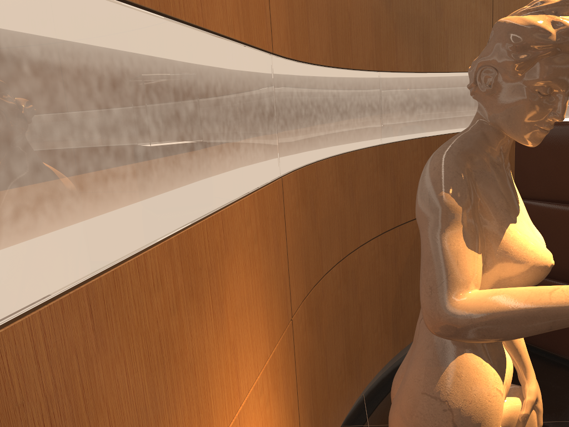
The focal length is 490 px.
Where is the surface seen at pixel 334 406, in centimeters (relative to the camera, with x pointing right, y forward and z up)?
(24, 238, -93)

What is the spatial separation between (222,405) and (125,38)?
81 centimetres

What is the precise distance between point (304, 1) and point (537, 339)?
2.63m

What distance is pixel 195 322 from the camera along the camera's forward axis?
102cm

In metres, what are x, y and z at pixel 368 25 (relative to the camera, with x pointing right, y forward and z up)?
(0.44, 2.58, 0.98)

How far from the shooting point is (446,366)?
3.05ft

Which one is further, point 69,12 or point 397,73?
point 397,73

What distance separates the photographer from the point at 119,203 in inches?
30.3

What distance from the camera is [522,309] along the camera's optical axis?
0.78m

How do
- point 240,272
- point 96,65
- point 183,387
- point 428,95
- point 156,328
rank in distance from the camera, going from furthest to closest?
point 428,95, point 240,272, point 183,387, point 156,328, point 96,65

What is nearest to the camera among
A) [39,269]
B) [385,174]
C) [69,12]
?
[39,269]

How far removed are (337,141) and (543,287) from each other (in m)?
1.62

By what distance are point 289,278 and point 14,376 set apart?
4.07 feet

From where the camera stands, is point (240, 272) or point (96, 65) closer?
point (96, 65)

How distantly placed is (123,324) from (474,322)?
57 centimetres

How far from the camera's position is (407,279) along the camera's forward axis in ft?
10.4

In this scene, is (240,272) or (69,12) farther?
(240,272)

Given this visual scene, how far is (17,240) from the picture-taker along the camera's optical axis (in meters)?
0.57

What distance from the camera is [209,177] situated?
1107mm

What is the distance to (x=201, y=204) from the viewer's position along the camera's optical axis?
3.49 feet

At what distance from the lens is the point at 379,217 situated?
9.29ft

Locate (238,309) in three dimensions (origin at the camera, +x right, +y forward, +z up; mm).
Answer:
(-118, 1252, -245)

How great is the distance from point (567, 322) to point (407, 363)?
41cm
